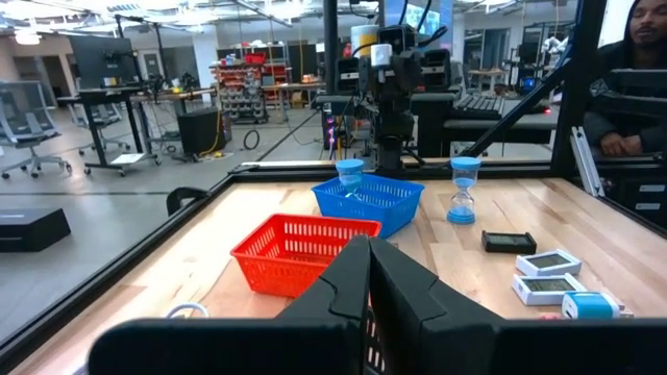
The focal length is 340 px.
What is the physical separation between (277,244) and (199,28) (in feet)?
14.363

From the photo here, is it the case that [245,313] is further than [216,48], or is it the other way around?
[216,48]

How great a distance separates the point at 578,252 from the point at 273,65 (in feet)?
13.909

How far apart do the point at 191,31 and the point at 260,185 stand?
4096 mm

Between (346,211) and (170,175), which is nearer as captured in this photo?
(346,211)

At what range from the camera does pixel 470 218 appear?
1.781 ft

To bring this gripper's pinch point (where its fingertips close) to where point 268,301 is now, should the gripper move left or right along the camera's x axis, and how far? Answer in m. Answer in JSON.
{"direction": "left", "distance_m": 0.090}

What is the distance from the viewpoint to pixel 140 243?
0.509 meters

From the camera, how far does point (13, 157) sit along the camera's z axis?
12.264ft

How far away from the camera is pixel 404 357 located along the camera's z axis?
0.221 feet

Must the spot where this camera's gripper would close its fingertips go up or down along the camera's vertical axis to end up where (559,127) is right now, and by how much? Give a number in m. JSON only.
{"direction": "up", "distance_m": 0.150}

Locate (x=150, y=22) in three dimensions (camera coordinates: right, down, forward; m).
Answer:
(-2.158, -1.953, 3.876)

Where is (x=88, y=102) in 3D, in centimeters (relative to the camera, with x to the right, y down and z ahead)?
(-231.8, -82.0, 311.3)

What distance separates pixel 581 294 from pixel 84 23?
5.169 m

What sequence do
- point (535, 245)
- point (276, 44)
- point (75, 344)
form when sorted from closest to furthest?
point (75, 344) < point (535, 245) < point (276, 44)

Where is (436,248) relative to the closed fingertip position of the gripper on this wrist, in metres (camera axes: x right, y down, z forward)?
(0.131, 0.063, 0.366)

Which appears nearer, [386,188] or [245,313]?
[245,313]

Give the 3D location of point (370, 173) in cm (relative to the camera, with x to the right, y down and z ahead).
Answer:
(7.6, -3.8, 75.8)

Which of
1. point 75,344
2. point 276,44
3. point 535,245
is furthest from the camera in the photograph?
point 276,44

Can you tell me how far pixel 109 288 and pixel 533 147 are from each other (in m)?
1.017

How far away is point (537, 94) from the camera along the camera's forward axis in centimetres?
68.6

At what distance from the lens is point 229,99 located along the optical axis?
4275mm

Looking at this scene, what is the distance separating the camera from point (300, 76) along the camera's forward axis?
424.8 cm

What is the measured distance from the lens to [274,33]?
4.098 m

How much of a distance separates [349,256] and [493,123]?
3.328ft

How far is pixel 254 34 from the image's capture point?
4.109 m

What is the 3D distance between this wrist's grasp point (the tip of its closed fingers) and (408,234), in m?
0.426
